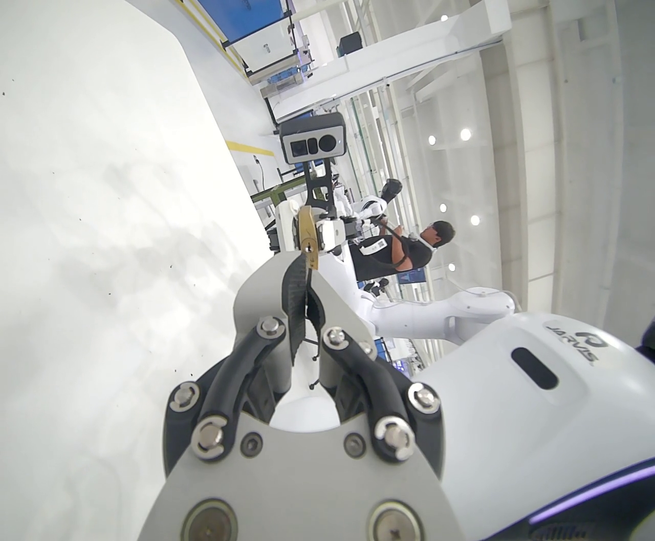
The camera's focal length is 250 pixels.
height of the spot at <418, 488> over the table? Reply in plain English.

It's 22.1cm up.

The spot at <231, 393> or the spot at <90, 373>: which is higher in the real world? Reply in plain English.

The spot at <231, 393> is higher.

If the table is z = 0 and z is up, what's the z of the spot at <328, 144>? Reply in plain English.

It's 23.4cm up.

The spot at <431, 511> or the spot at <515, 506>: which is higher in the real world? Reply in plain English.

The spot at <515, 506> is higher.

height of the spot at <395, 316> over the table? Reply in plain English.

It's 28.1cm up.

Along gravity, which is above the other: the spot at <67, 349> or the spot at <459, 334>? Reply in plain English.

The spot at <459, 334> is higher.

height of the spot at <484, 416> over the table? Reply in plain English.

Its height is 32.1cm.

